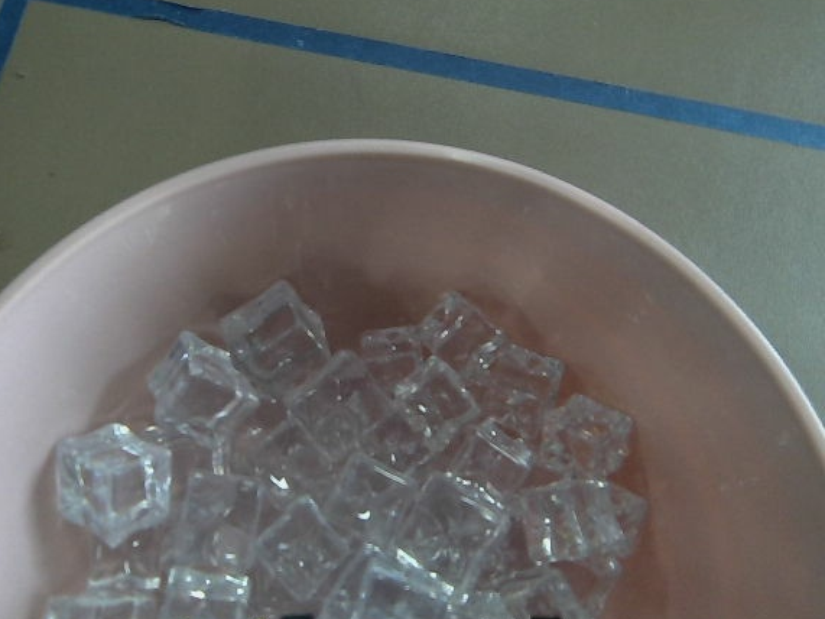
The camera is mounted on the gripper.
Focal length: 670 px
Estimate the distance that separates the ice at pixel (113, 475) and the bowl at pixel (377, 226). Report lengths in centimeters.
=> Approximately 9.8 cm
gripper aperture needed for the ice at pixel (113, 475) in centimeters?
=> Approximately 2.9 cm
